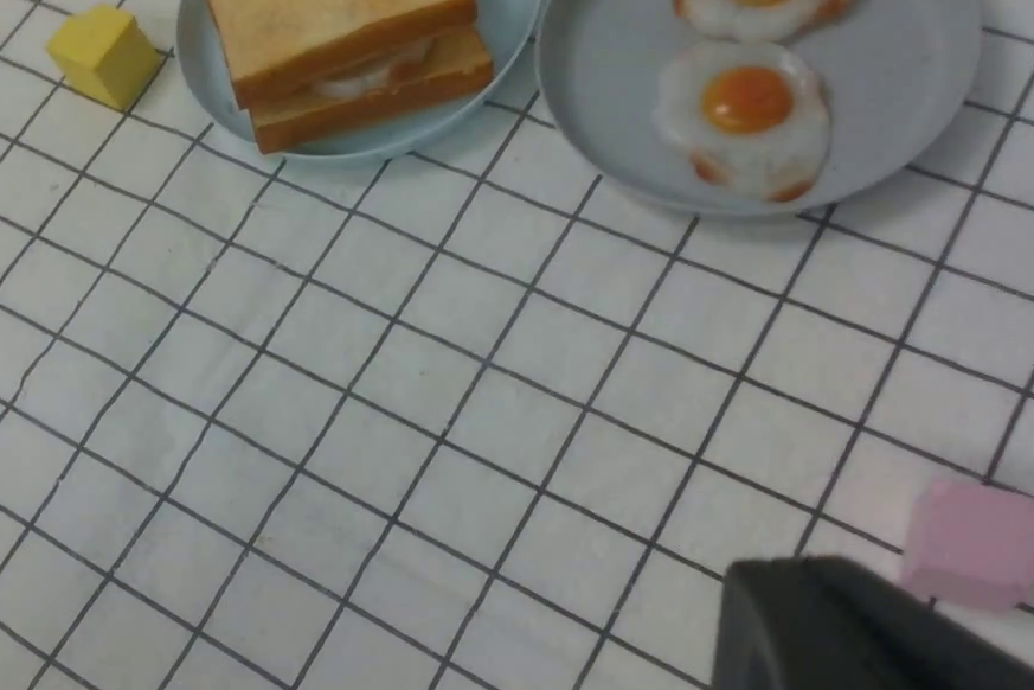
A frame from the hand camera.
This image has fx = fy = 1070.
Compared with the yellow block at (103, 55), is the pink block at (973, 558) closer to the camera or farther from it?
Closer.
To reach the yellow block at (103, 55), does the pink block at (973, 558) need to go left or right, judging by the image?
Left.
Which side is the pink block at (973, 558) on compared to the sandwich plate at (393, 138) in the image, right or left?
Right.
